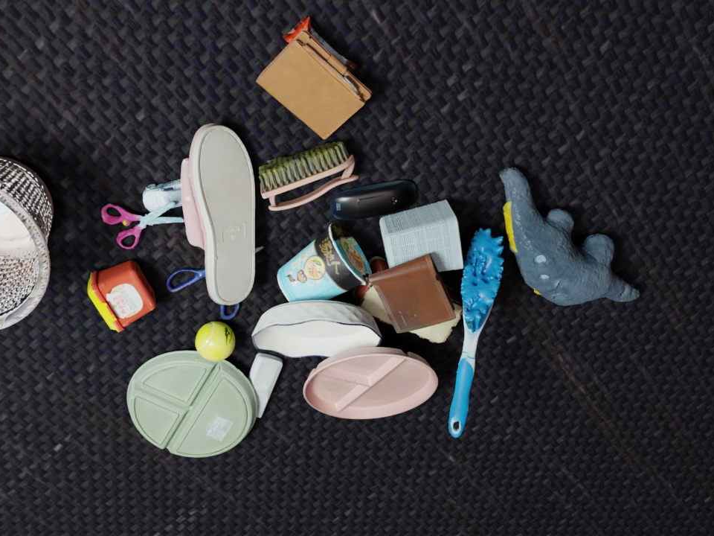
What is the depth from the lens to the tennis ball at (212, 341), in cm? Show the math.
Edge pixels: (194, 342), (235, 342)
True size across the line of sight ≈ 6.8 cm
Apparent size = 235 − 194 = 41 px
Focal length ≈ 680 px
Distance from the camera = focal length × true size ÷ apparent size = 680 × 6.8 ÷ 41 = 112.8 cm
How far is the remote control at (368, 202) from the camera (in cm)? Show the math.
Edge pixels: (330, 208), (417, 193)
True size across the line of sight ≈ 13.8 cm
Apparent size = √((417 − 330)² + (208 − 193)²) = 88 px
Distance from the camera = focal length × true size ÷ apparent size = 680 × 13.8 ÷ 88 = 106.6 cm
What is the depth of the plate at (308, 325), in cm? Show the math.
Edge pixels: (252, 332), (380, 332)
True size across the line of sight ≈ 20.5 cm
Apparent size = 380 − 252 = 128 px
Distance from the camera = focal length × true size ÷ apparent size = 680 × 20.5 ÷ 128 = 108.9 cm
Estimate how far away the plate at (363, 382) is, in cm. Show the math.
Edge pixels: (303, 388), (437, 377)
True size across the line of sight ≈ 23.0 cm
Apparent size = √((437 − 303)² + (388 − 377)²) = 134 px
Distance from the camera = focal length × true size ÷ apparent size = 680 × 23.0 ÷ 134 = 116.7 cm
